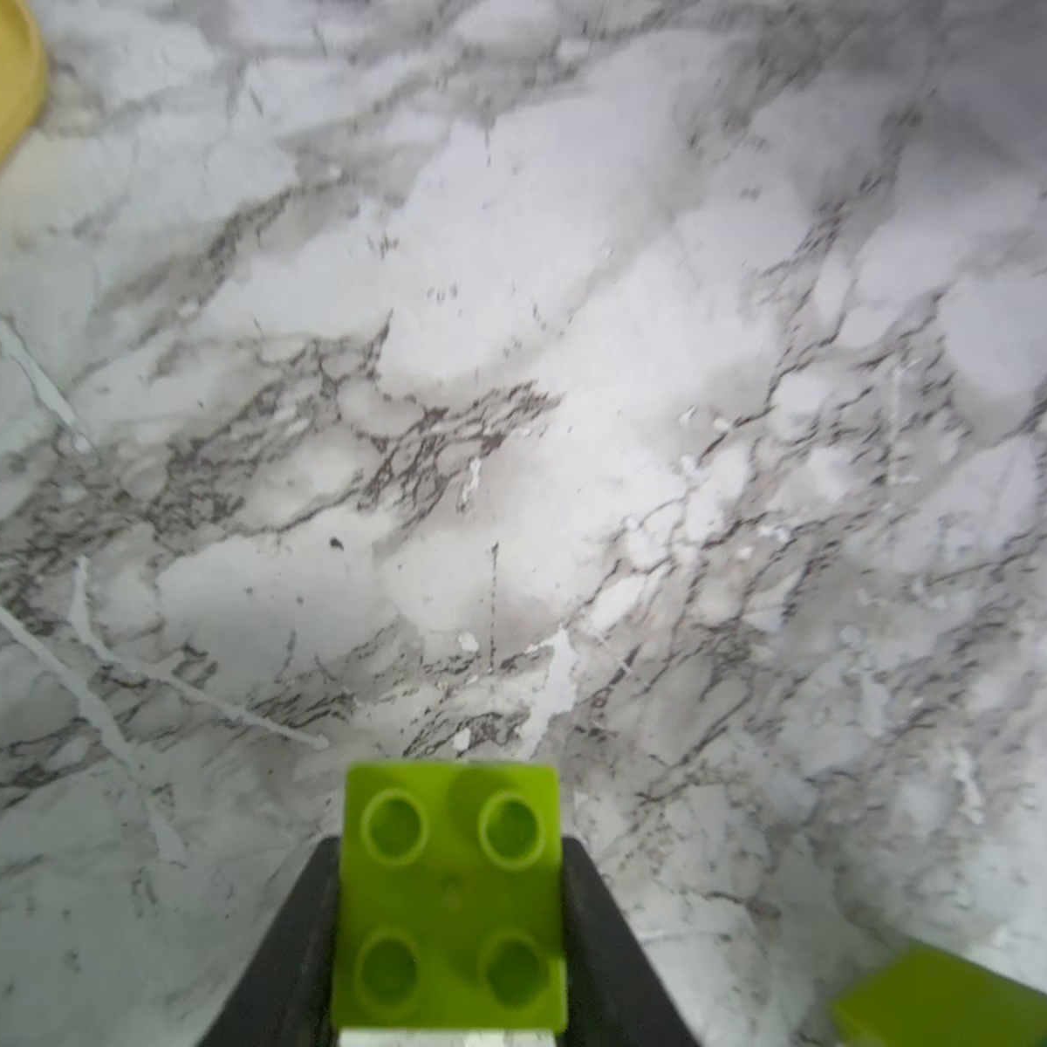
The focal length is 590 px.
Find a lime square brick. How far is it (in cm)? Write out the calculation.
Position in the image: (447, 943)
Opposite edges: (340, 894), (560, 897)
Apparent size = √((560 - 340)² + (897 - 894)²) = 220 px
True size ≈ 3.0 cm
Depth = focal length · true size / apparent size = 590 · 3.0 / 220 = 8.0 cm
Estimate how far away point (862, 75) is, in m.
0.22
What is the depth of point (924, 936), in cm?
14.9
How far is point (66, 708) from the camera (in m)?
0.14
